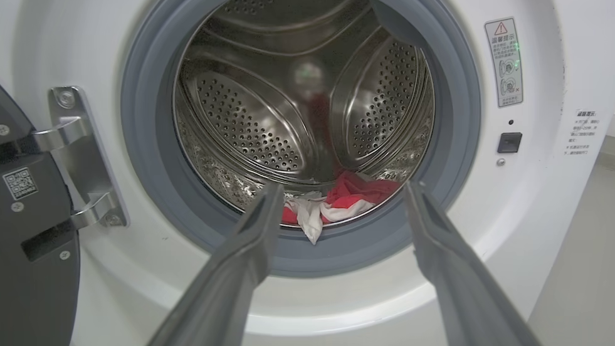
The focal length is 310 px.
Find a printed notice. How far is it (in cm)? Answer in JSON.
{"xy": [501, 31], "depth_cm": 27.3}
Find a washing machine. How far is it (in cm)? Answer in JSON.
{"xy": [200, 110], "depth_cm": 66.7}
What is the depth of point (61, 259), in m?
0.257
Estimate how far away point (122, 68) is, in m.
0.257
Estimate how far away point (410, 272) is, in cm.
40.2
